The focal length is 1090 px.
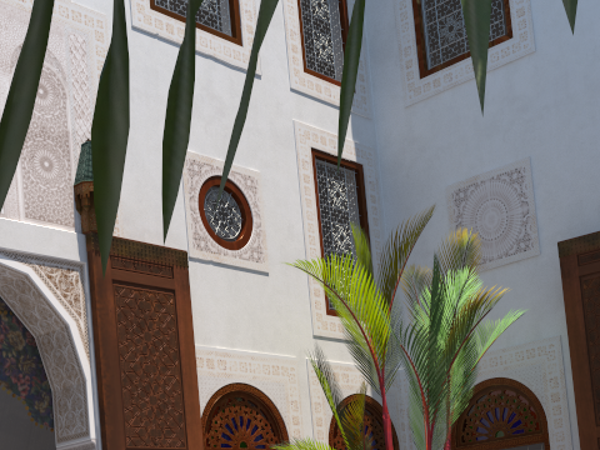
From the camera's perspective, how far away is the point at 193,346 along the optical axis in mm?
5284

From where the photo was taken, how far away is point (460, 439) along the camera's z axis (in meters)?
6.22

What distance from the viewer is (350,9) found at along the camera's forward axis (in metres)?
7.15

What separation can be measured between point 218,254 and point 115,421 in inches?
47.2

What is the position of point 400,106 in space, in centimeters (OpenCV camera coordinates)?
(61, -69, 694)

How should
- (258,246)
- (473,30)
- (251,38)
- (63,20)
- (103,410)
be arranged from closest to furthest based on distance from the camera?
(473,30) < (103,410) < (63,20) < (258,246) < (251,38)

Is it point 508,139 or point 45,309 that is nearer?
point 45,309

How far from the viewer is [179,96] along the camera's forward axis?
46.2 inches

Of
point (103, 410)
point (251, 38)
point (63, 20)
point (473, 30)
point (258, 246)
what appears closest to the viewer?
point (473, 30)

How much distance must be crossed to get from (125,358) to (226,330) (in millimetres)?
754

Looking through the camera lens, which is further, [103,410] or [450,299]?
[450,299]

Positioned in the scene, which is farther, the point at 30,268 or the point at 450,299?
the point at 450,299

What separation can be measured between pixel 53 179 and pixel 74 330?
0.68 m

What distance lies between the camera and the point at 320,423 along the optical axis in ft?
19.4

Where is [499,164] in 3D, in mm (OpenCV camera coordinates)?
(1119, -326, 6371)

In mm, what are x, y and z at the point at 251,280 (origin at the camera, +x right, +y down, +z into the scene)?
(-252, 291, 5827)

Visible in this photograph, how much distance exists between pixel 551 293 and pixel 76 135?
2.61m

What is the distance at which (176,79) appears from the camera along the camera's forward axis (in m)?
1.18

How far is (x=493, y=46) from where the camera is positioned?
21.5 feet

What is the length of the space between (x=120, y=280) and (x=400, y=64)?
266 centimetres

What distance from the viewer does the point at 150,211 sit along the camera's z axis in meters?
5.43

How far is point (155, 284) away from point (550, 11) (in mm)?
2706

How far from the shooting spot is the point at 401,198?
6.80m
